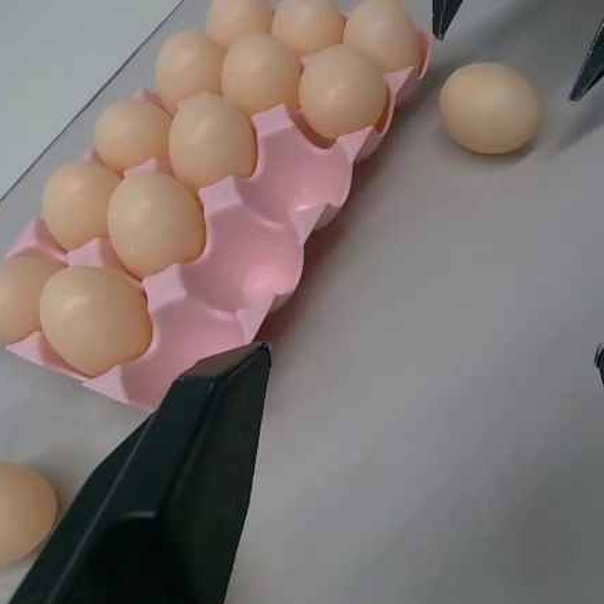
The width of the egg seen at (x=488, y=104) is 45 millimetres.
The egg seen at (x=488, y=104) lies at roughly 230 millimetres from the camera.
